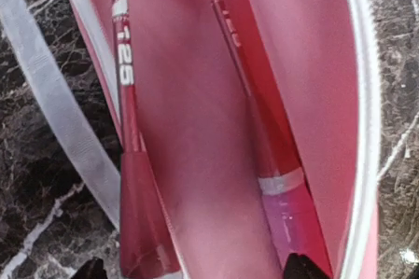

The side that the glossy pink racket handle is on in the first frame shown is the right.
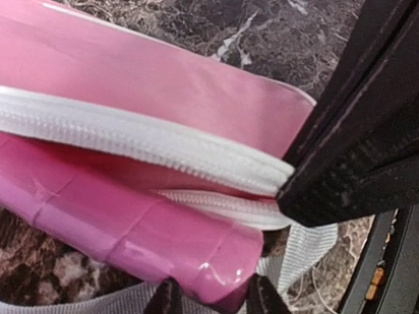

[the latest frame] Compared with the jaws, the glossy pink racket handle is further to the left in the image.
